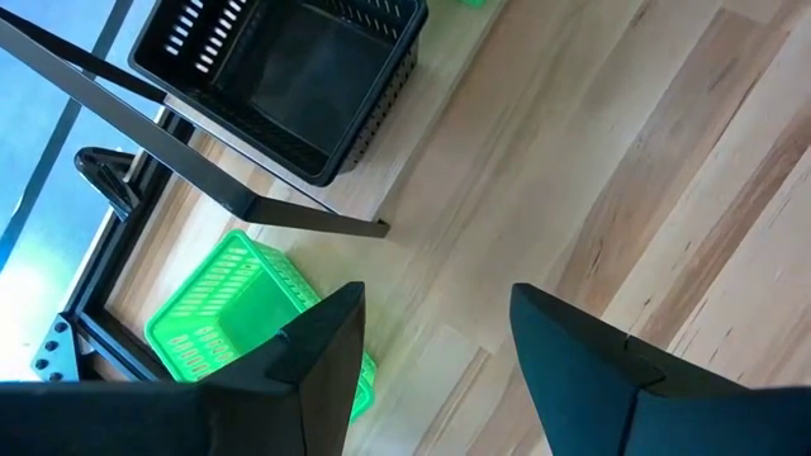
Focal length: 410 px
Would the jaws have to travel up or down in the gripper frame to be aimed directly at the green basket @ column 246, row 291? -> down
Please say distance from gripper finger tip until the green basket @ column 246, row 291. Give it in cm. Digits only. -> 27.9
